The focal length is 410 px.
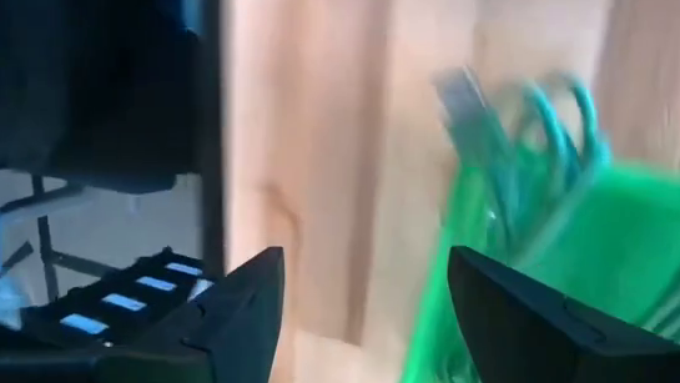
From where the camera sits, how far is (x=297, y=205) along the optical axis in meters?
0.237

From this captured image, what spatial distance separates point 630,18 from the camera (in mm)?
159

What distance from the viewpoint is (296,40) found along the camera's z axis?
21.1 centimetres

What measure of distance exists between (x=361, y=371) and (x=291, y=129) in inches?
5.97

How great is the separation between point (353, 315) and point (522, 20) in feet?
0.575

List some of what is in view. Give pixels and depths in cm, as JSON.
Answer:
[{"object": "green basket", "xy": [608, 252], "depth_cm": 17.5}]

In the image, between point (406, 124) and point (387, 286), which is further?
point (387, 286)

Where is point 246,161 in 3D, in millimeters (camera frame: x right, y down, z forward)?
(-56, -18, 241)

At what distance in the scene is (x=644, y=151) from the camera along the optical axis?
16.8 cm

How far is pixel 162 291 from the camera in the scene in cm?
43.8

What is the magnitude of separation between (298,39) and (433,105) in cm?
7.8

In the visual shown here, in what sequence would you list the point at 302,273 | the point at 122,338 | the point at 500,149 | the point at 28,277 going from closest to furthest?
1. the point at 500,149
2. the point at 302,273
3. the point at 122,338
4. the point at 28,277

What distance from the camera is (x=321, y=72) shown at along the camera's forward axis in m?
0.210

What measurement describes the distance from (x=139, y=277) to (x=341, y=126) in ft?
1.197

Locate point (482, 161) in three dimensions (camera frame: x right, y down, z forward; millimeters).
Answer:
(65, -14, 184)

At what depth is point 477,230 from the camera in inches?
7.61

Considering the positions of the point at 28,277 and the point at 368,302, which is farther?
the point at 28,277

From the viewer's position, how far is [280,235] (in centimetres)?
24.7
